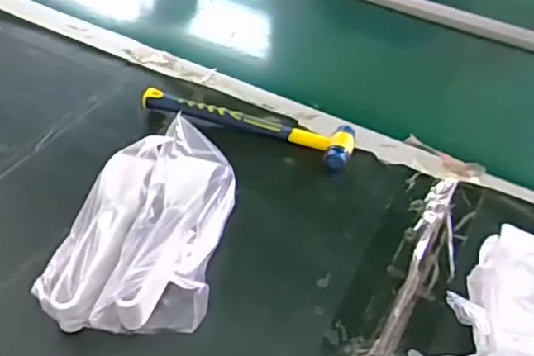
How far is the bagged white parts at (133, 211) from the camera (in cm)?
51.4
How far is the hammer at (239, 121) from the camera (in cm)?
67.4
